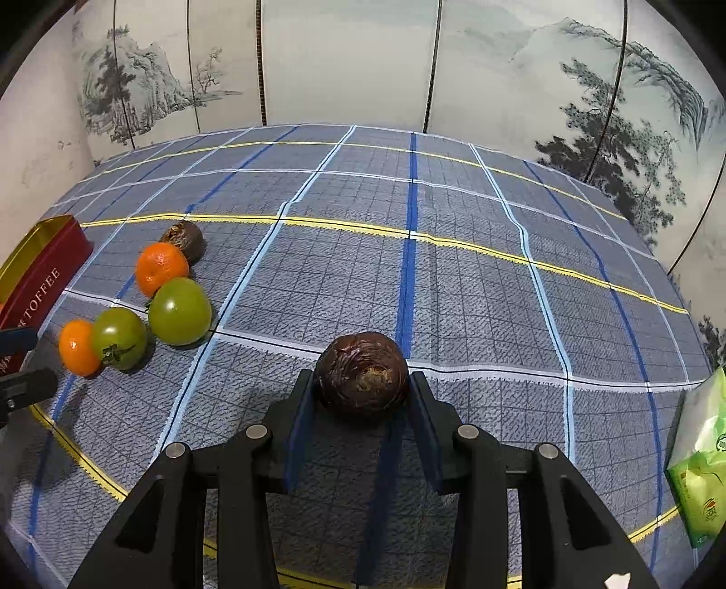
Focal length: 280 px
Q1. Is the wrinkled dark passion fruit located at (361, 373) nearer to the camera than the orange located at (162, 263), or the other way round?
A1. the wrinkled dark passion fruit

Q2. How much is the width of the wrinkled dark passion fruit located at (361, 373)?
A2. 0.037 meters

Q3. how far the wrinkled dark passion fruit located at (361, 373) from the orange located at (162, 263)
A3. 0.135 meters

